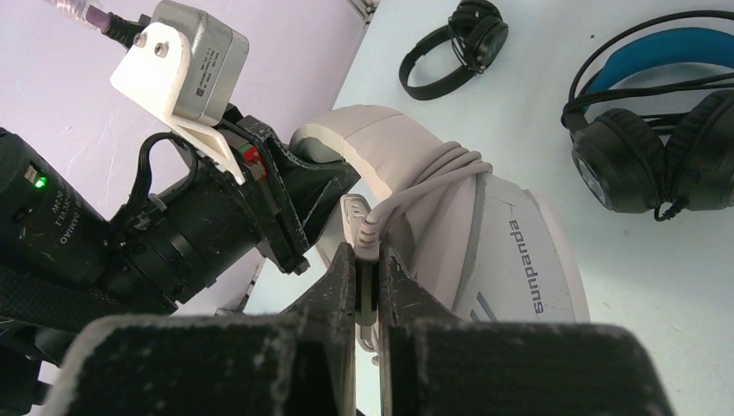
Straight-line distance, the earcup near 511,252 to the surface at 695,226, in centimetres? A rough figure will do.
~30 cm
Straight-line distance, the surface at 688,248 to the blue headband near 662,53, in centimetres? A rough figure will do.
~21 cm
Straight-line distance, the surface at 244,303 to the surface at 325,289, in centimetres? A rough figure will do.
~72 cm
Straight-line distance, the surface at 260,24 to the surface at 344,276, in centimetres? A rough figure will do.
~71 cm
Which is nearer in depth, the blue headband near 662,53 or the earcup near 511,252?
the earcup
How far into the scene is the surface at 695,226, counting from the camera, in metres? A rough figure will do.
~0.35 m
